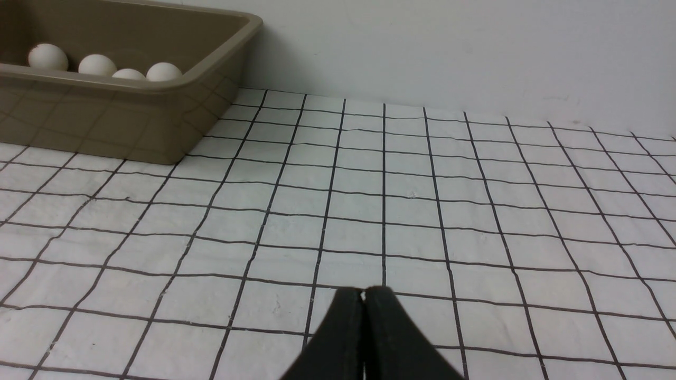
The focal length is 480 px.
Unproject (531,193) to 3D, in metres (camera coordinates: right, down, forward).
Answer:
(0.168, -0.004, 0.441)

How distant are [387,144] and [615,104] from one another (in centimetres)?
27.2

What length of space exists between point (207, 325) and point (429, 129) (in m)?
0.34

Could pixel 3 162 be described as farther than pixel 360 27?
No

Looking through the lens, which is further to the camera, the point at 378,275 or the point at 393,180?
the point at 393,180

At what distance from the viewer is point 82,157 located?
1.451 ft

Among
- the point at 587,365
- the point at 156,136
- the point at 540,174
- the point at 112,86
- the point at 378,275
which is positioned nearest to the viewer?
the point at 587,365

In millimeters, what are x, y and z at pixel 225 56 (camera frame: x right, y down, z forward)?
(-109, -127, 428)

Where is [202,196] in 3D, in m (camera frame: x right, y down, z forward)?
(-0.123, -0.002, 0.404)

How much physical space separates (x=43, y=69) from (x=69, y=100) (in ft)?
0.10

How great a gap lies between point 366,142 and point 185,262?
0.771 feet

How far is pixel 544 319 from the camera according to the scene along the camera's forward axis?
1.046ft

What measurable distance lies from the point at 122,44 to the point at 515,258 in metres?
0.49

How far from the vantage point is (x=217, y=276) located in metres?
0.33

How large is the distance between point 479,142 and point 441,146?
4.4 centimetres

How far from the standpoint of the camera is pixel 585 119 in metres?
0.56

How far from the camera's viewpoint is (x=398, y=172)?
1.501 feet

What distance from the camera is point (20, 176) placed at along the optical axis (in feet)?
1.35

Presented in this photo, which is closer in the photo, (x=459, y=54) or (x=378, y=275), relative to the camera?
(x=378, y=275)

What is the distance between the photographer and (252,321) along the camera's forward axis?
0.30m

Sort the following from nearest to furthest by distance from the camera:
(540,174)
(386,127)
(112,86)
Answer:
(112,86), (540,174), (386,127)

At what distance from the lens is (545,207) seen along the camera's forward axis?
426mm

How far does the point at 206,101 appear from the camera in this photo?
1.483ft
